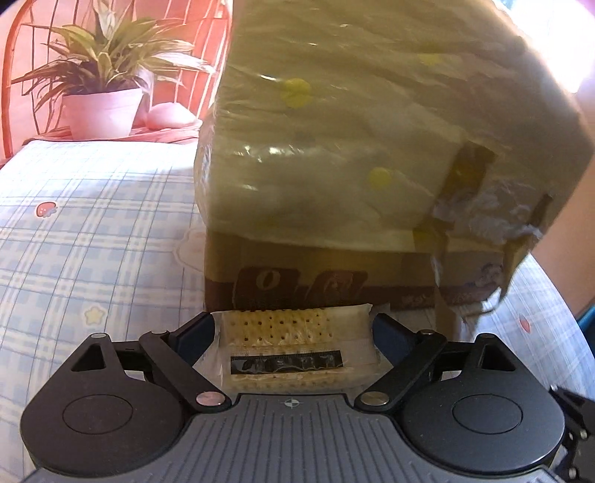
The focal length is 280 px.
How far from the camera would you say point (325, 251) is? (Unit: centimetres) 14.0 cm
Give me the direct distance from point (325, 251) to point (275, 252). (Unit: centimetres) 2.6 cm
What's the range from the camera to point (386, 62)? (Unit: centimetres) 7.5 cm
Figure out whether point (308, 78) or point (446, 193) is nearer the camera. point (308, 78)
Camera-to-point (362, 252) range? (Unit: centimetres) 14.6 cm
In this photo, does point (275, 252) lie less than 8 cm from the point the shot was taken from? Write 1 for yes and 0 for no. 0
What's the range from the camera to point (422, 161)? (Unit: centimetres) 10.6 cm
